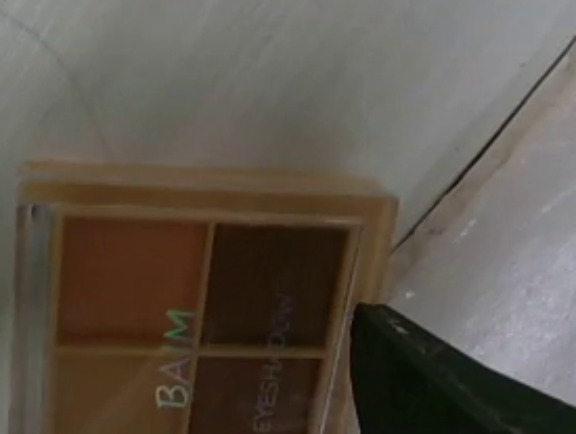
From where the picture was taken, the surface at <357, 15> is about 15.1 cm away.
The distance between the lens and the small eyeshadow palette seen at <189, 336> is 15.3 cm.
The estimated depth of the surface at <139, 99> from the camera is 14.2 cm.
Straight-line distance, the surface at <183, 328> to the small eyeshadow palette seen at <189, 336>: 0.2 cm.
